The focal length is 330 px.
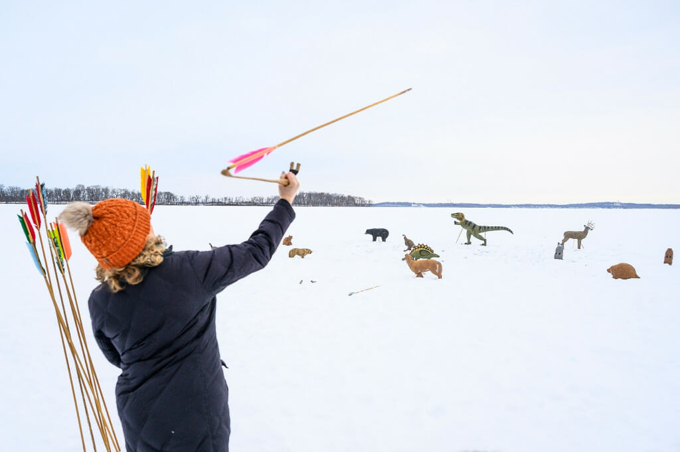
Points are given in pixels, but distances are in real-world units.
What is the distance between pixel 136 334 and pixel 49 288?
1.34m

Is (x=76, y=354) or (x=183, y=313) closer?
(x=183, y=313)

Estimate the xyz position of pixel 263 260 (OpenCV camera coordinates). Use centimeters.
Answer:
(-30, 14, 132)

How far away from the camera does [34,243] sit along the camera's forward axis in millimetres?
1976

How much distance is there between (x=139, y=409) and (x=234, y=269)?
0.66 m

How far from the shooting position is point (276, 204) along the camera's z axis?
1396mm

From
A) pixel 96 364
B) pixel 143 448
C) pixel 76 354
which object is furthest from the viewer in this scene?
pixel 96 364

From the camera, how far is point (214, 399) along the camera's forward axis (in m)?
1.37

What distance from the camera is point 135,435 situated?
4.25 feet

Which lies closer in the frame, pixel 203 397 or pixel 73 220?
pixel 73 220

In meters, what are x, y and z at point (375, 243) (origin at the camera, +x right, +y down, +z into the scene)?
(1.39, 0.70, 12.95)

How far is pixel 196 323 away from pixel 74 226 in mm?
530

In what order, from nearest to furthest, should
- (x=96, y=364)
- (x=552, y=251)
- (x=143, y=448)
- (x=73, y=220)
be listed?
(x=73, y=220) < (x=143, y=448) < (x=96, y=364) < (x=552, y=251)

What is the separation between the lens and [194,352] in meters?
1.30

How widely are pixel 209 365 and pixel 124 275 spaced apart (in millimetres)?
503

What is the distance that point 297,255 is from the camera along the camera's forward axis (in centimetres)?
1039

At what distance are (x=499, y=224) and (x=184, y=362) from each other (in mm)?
27660

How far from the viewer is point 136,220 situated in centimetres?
116

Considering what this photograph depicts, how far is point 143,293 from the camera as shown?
1.14 metres

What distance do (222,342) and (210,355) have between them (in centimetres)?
336

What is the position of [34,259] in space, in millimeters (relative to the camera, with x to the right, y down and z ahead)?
(-1852, 202, 2002)

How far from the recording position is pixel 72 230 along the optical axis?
3.60 feet

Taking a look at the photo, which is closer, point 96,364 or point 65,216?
point 65,216
